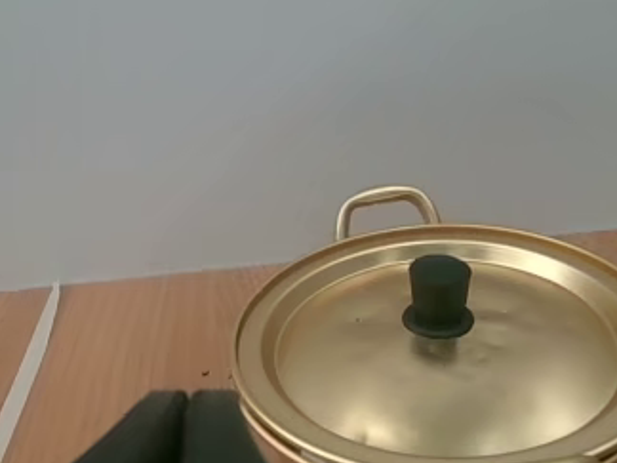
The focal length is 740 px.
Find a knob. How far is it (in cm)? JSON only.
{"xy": [438, 315], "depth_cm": 28.4}
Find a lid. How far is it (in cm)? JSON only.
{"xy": [425, 353], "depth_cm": 27.7}
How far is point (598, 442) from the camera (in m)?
0.226
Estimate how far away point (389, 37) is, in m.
0.441
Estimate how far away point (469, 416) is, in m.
0.250
